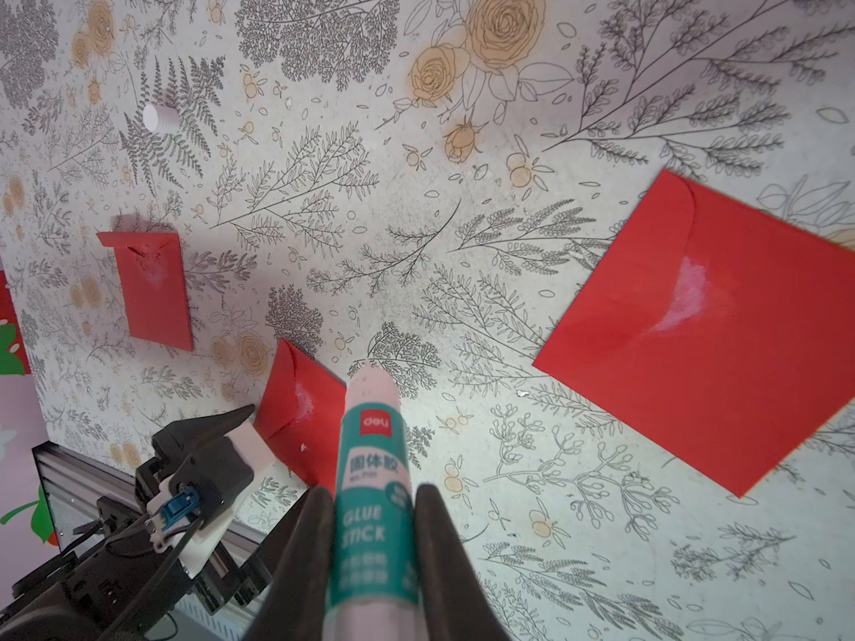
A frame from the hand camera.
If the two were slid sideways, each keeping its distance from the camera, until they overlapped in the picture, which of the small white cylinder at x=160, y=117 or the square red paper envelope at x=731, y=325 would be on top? The square red paper envelope.
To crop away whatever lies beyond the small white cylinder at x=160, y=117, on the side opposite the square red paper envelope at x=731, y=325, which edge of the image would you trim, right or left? Left.
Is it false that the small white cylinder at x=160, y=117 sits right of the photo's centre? Yes.
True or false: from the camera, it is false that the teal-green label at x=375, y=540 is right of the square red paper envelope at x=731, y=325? True.
